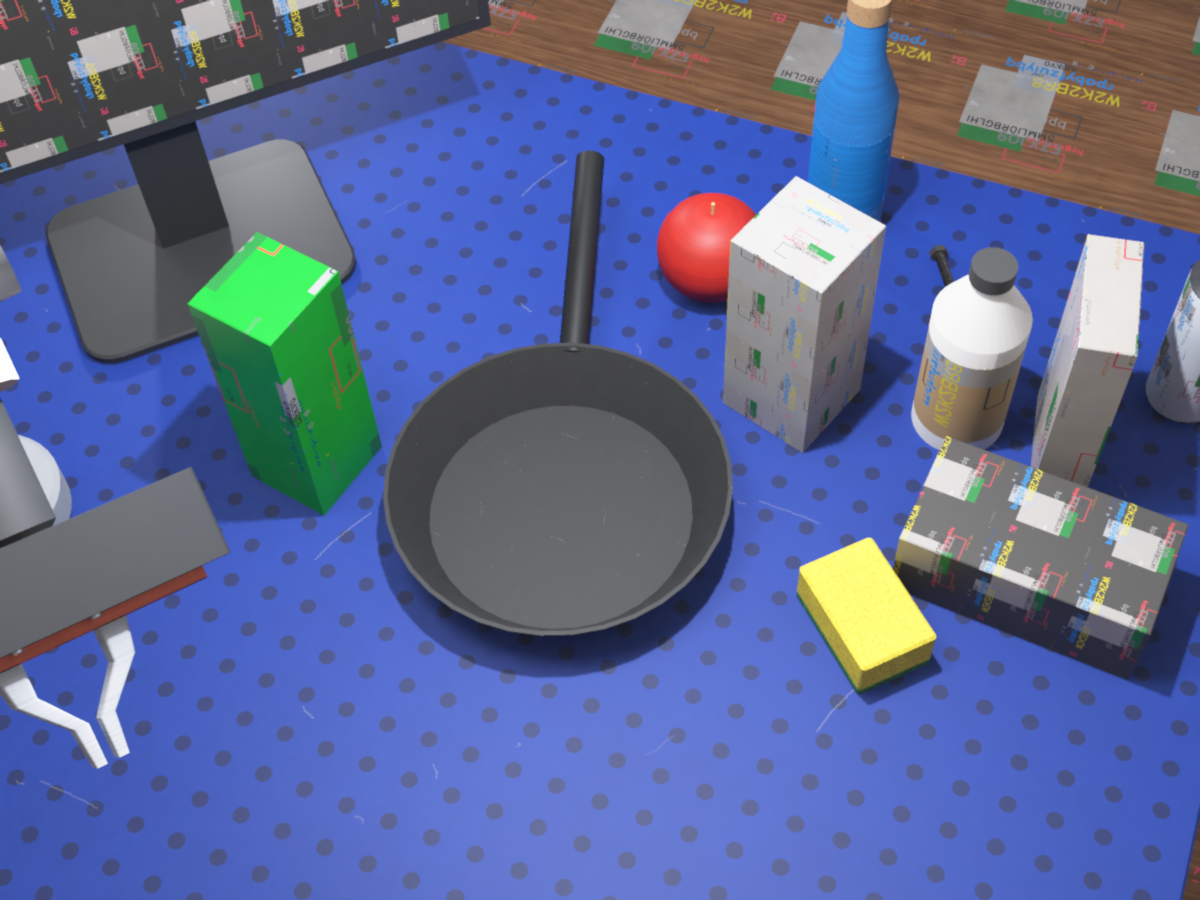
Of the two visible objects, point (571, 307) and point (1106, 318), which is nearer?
point (1106, 318)

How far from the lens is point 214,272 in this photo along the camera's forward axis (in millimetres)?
1304

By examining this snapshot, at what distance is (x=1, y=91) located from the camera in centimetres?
113.4

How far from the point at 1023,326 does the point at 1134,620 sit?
0.673 ft

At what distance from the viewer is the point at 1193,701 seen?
1081 mm

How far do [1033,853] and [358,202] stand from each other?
0.73 metres

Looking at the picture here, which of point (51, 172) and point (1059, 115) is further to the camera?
point (1059, 115)

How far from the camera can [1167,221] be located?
2.15 meters

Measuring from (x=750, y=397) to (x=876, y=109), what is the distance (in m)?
0.23

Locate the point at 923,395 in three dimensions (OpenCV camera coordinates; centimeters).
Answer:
(22.8, -3.8, 117.3)

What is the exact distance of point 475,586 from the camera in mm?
1143

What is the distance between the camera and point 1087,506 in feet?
3.58

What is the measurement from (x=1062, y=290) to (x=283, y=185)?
625 mm

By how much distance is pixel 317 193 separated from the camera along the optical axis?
4.423 ft

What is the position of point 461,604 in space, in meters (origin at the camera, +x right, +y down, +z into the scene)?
(-0.092, 0.103, 1.104)

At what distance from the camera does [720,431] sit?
1159 mm

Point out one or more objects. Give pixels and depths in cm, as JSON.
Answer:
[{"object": "box", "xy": [800, 311], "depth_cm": 108.1}]

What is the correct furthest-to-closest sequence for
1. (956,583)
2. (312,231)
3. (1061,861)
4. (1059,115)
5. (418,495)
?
(1059,115) → (312,231) → (418,495) → (956,583) → (1061,861)
